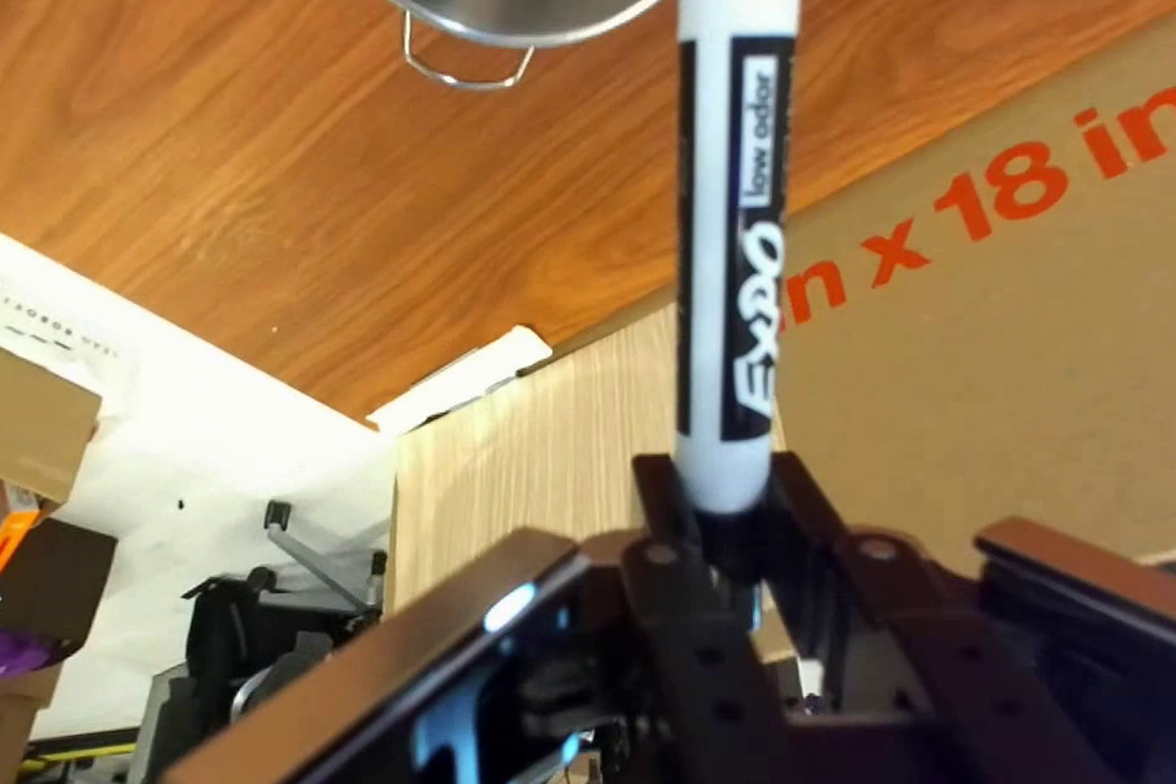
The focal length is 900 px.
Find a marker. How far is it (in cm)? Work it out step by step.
Position in the image: (722, 287)
Edge pixels: (679, 242), (784, 242)
Apparent size = 784 - 679 = 105 px
Real size ≈ 1.6 cm
Depth = focal length * real size / apparent size = 900 * 1.6 / 105 = 13.7 cm
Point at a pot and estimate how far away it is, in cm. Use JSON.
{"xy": [508, 9], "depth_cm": 23.6}
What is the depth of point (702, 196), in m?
0.133
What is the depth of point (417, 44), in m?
0.307
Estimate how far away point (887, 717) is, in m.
0.094
